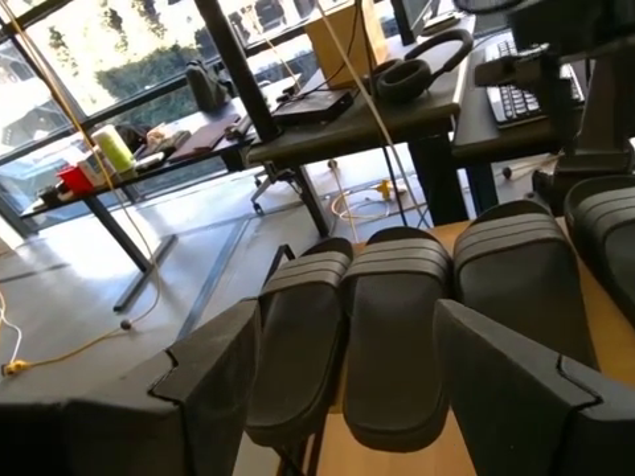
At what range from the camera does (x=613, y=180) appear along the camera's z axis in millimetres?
400

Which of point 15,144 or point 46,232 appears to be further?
point 46,232

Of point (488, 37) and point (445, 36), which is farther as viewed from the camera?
point (488, 37)

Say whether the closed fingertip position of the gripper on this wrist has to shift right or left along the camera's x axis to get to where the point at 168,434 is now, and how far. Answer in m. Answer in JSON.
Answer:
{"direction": "left", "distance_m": 0.027}

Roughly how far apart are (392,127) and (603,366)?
586 mm

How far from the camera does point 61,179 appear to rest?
2102mm

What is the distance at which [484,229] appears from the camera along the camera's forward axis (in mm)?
386

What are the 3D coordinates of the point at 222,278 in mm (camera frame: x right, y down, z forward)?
(-562, 239, 2523)

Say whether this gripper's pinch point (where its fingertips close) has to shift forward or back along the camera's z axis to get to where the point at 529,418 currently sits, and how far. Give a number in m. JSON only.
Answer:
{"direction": "back", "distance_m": 0.043}

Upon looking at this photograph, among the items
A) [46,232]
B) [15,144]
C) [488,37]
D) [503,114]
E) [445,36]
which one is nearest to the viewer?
[503,114]

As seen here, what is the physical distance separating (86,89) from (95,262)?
4.857 feet

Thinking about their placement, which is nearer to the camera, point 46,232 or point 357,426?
point 357,426

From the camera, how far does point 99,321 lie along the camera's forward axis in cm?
267.6

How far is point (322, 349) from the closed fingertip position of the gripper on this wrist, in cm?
26.6

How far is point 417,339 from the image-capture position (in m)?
0.334

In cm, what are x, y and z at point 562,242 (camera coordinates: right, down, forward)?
(19.2, 0.4, 33.8)

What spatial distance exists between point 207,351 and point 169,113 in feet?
12.626

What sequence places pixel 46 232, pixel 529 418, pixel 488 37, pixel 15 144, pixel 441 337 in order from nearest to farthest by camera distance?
pixel 529 418
pixel 441 337
pixel 488 37
pixel 15 144
pixel 46 232

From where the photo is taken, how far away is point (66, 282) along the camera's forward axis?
3355 millimetres

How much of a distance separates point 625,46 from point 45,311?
3607 millimetres

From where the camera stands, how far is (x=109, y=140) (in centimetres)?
204.7

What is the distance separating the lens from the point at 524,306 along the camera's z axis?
31.7cm

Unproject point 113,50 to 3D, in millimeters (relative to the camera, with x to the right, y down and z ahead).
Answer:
(-1623, -1484, 3352)

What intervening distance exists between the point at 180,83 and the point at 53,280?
192.1 cm

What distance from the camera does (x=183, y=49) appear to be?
325.4 centimetres

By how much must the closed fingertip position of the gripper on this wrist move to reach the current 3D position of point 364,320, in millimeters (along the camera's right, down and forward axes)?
(32, 50, 255)

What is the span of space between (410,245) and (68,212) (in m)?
4.845
